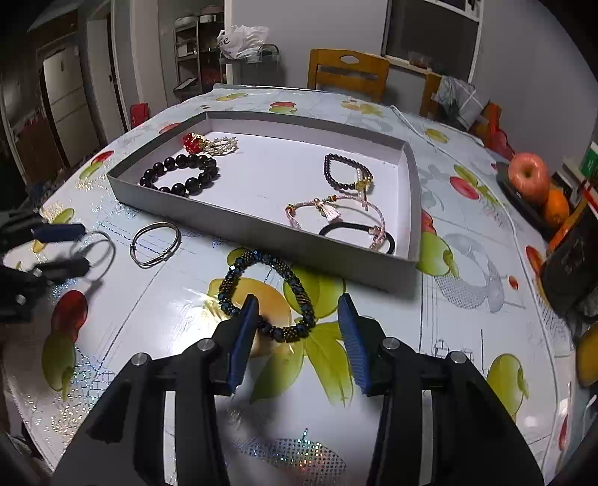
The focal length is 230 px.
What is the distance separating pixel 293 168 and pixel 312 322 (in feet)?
0.55

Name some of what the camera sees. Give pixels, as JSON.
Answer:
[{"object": "dark beaded bracelet", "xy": [267, 295]}]

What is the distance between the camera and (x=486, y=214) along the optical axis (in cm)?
22.0

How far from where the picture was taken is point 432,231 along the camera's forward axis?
0.19m

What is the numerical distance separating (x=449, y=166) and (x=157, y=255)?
40.4 cm

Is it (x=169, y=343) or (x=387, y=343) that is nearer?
(x=387, y=343)

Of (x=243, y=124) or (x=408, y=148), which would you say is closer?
(x=408, y=148)

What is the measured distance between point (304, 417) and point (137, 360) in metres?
0.09

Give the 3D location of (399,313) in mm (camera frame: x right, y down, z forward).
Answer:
(68, 45, 137)

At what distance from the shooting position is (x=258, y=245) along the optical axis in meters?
0.16

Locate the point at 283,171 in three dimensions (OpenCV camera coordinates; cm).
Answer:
(-1.3, -7.8, 23.4)

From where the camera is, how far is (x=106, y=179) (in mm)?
237

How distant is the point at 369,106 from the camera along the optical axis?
465mm

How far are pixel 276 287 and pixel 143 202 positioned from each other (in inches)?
5.68

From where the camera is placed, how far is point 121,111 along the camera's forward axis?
2.03 metres

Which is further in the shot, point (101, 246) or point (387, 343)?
point (101, 246)

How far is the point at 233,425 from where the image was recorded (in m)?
0.09

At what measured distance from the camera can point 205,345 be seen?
74mm
